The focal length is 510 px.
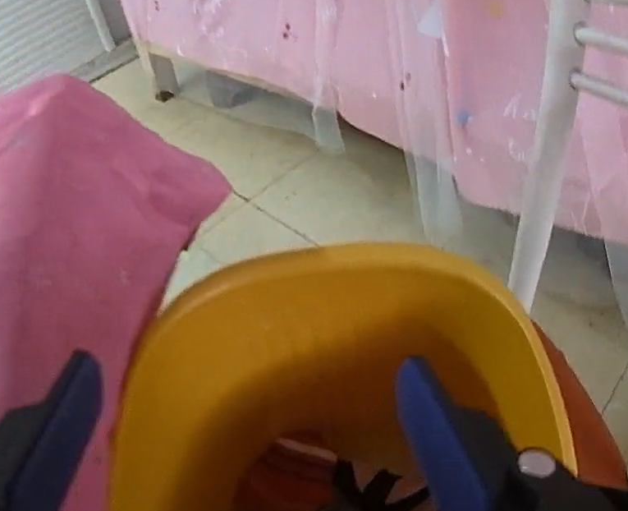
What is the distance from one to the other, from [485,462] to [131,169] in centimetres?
27.1

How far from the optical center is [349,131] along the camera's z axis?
130.7cm

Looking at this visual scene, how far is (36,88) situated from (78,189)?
0.331ft

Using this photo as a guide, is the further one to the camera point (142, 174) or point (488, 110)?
point (488, 110)

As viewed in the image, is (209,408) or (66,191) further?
(209,408)

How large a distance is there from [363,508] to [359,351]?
0.145m

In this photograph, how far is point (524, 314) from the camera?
9.48 inches

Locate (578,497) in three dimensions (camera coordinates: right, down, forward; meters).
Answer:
(0.045, 0.040, 0.069)

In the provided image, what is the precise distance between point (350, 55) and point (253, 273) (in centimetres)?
86.9

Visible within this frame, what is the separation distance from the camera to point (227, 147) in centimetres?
152.4

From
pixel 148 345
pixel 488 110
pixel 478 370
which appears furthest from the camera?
pixel 488 110

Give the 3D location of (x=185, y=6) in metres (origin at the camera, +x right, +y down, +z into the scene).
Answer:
(-0.363, -0.731, 1.323)

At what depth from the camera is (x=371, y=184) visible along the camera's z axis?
129.5 centimetres

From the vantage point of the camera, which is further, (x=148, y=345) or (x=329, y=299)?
(x=329, y=299)

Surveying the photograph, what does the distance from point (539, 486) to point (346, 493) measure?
33.4 cm

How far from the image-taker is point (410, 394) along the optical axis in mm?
109

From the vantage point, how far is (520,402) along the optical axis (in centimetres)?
24.4

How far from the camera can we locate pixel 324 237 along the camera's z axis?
1.207 m

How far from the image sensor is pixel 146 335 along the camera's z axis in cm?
25.5

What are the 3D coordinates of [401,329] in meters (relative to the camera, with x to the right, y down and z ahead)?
(0.055, 0.046, 0.313)

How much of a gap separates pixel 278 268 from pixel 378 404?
147 millimetres

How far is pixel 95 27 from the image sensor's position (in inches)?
78.25

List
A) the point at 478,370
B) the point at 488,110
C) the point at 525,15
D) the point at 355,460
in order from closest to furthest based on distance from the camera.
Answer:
1. the point at 478,370
2. the point at 355,460
3. the point at 525,15
4. the point at 488,110
